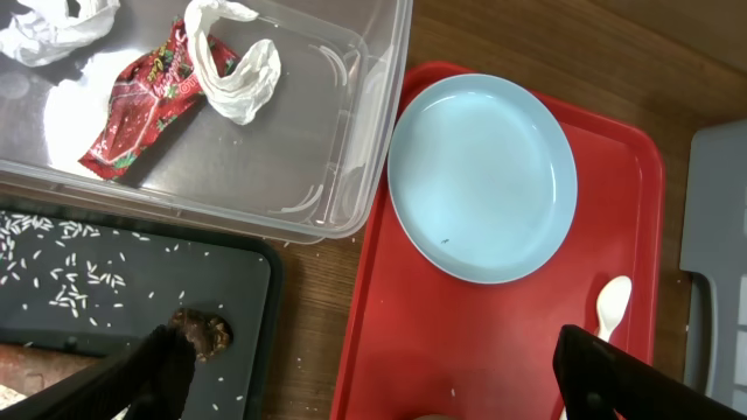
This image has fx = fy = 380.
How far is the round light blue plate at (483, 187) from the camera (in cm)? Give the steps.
Physical size ≈ 18.5 cm
Opposite edges: (435, 84), (529, 272)
Size in pixels = sqrt((529 - 435)^2 + (272 - 84)^2) = 210 px
Depth = focal length * physical size / size in pixels = 380 * 18.5 / 210 = 33.5 cm
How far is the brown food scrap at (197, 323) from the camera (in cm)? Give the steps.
Physical size ≈ 4.2 cm
Opposite edges: (183, 308), (221, 350)
Size in pixels = sqrt((221 - 183)^2 + (350 - 308)^2) = 57 px
Depth = focal length * physical size / size in pixels = 380 * 4.2 / 57 = 28.0 cm
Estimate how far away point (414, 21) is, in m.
0.355
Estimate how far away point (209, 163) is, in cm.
29.1
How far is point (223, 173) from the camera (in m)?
0.293
